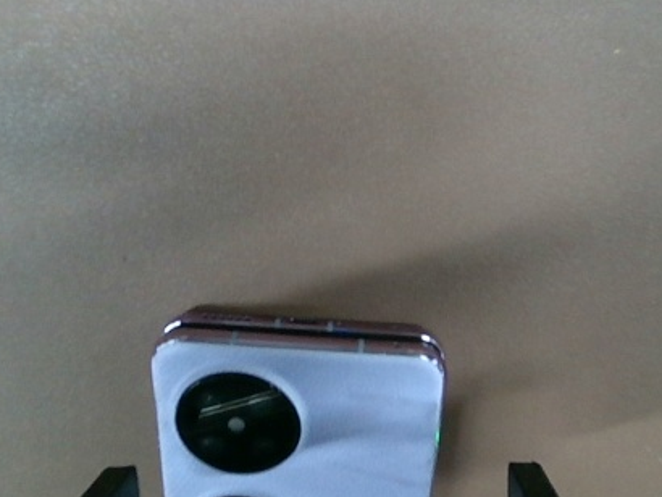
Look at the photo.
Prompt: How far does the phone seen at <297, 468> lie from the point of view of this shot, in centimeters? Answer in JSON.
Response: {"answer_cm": 16.5}

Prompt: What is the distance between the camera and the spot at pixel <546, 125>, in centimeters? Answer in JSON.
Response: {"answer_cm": 14.2}

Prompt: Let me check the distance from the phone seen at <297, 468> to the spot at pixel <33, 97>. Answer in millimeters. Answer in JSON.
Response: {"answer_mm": 113}

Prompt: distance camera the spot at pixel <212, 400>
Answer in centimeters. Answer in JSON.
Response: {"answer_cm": 15.8}

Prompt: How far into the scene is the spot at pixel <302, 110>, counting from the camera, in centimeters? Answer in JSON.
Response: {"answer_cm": 14.6}

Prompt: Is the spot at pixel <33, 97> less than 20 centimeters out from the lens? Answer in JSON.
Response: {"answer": true}

